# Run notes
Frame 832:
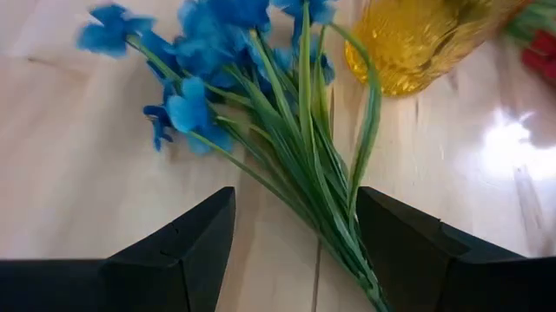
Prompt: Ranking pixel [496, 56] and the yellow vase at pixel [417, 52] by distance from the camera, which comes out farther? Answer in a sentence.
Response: Between pixel [496, 56] and the yellow vase at pixel [417, 52], the more distant from the lens is pixel [496, 56].

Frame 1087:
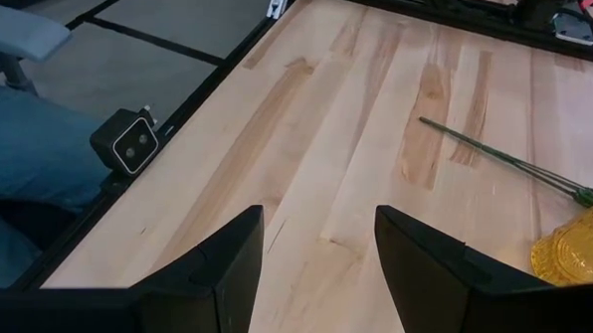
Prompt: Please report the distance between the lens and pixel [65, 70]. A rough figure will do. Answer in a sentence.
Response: Along the camera's viewing axis, pixel [65, 70] is 1710 mm out.

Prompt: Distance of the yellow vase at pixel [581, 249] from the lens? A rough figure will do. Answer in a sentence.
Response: The image puts the yellow vase at pixel [581, 249] at a depth of 241 mm.

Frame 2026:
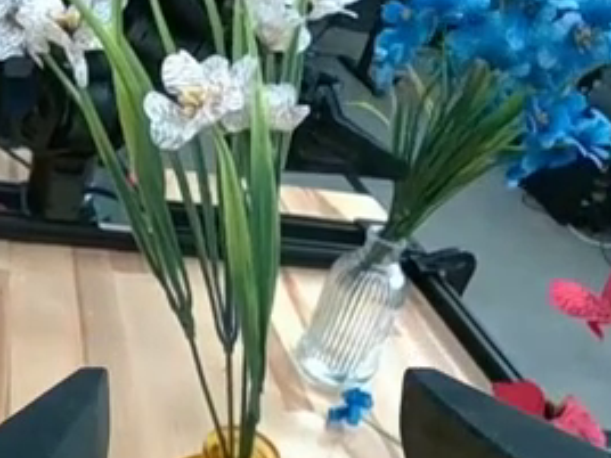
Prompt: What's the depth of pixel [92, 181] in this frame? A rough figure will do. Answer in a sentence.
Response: Relative to the camera, pixel [92, 181] sits at a depth of 634 mm.

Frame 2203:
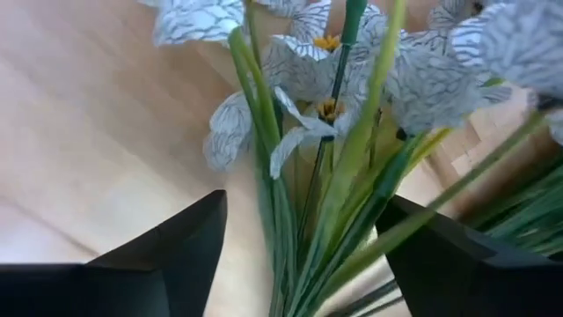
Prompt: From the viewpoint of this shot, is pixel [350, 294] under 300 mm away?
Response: Yes

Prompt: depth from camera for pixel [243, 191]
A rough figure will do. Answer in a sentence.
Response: The distance between the lens and pixel [243, 191] is 131 mm.

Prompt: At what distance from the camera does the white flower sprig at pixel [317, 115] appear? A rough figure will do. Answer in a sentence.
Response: The camera depth at the white flower sprig at pixel [317, 115] is 91 mm.

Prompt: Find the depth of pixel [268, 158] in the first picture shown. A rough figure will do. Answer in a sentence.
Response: Pixel [268, 158] in the first picture shown is at a depth of 143 mm.

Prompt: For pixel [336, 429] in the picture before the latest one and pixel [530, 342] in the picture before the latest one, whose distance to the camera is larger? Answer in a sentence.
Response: Of the pair pixel [336, 429] in the picture before the latest one and pixel [530, 342] in the picture before the latest one, the one farther out is pixel [530, 342] in the picture before the latest one.

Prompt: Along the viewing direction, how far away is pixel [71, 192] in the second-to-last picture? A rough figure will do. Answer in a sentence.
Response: Pixel [71, 192] in the second-to-last picture sits 623 mm from the camera.

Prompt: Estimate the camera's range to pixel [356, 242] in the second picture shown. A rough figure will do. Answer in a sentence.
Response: The distance between the lens and pixel [356, 242] in the second picture shown is 287 mm.

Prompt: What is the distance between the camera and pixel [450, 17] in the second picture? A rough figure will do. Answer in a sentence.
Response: Looking through the camera, pixel [450, 17] in the second picture is about 500 mm away.

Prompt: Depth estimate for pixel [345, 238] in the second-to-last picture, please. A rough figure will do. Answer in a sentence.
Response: The distance between the lens and pixel [345, 238] in the second-to-last picture is 795 mm.

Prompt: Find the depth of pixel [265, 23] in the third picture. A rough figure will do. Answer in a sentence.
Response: From the lens, pixel [265, 23] in the third picture is about 266 mm away.

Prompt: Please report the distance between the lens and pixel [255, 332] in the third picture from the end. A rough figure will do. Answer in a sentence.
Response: The distance between the lens and pixel [255, 332] in the third picture from the end is 240 mm.

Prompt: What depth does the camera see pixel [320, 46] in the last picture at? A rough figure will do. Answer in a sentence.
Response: From the lens, pixel [320, 46] in the last picture is about 88 mm away.

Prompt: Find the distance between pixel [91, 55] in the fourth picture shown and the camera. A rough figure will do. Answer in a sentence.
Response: Pixel [91, 55] in the fourth picture shown lies at roughly 99 mm from the camera.

